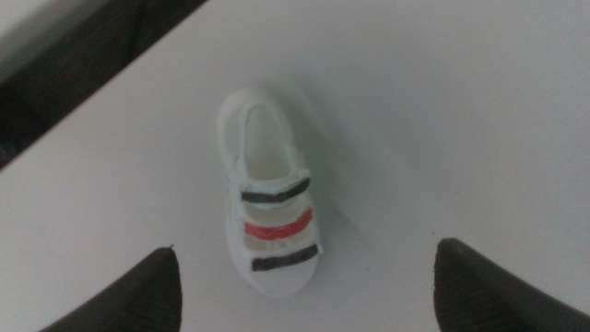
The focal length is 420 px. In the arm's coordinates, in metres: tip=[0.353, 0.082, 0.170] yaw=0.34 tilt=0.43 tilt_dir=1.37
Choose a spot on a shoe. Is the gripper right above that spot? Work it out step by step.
Shoe: pixel (269, 207)
Spot straight below the gripper: (252, 213)
Error right in the image ≈ 0.010 m
Error up in the image ≈ 0.002 m
Image right, in the arm's axes = (cos(yaw), sin(yaw)) = (cos(0.34), sin(0.34)) = (0.943, 0.333)
Image up, in the arm's axes = (-sin(yaw), cos(yaw)) = (-0.333, 0.943)
Move = error right × image right + error up × image up = 0.010 × (0.943, 0.333) + 0.002 × (-0.333, 0.943) = (0.009, 0.005) m
Goal = tip + move = (0.353, 0.082) + (0.009, 0.005) = (0.362, 0.087) m
Distance to move = √(0.009² + 0.005²) = 0.010 m
Lined up (within 0.02 m)? 0.010 < 0.02, so yes
